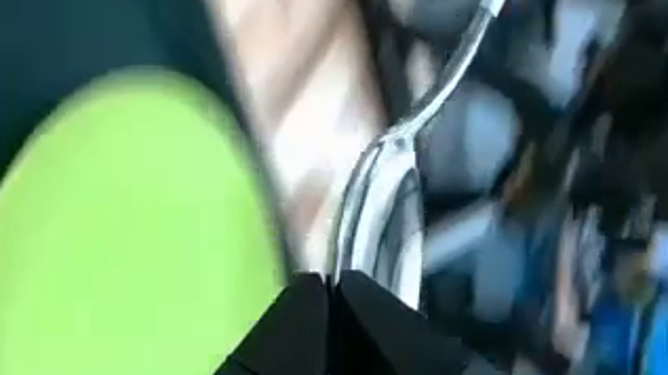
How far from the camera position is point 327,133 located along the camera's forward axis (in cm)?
57.5

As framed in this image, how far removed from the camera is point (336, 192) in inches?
23.11

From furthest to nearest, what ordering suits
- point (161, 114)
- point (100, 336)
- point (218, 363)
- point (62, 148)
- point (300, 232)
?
point (300, 232) > point (218, 363) > point (161, 114) > point (100, 336) > point (62, 148)

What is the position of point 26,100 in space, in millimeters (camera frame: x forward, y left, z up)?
(270, 127, 36)

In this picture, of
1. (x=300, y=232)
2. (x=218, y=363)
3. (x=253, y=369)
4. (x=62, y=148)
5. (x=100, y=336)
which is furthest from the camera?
(x=300, y=232)

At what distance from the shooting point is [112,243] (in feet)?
1.022

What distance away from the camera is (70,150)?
0.271 metres

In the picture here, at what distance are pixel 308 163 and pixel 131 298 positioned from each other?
0.237 m

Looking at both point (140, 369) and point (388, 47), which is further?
point (388, 47)

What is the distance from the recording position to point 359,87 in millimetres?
643

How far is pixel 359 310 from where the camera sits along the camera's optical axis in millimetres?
90

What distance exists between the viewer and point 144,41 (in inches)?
13.58

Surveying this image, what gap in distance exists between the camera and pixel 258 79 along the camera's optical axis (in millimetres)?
462

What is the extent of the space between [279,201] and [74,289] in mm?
178

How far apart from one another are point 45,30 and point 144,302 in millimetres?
138

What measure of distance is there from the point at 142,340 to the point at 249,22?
0.227 m

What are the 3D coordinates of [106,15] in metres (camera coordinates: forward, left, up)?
(0.317, 0.109, 0.082)

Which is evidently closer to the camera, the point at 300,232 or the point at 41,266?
the point at 41,266

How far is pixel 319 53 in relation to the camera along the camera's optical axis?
56.0 cm

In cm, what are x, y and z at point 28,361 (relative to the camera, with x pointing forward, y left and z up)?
(26.1, 12.2, -6.9)

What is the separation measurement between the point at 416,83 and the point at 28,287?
0.529 m

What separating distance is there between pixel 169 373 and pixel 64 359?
78mm

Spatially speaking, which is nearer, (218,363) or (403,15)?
(218,363)
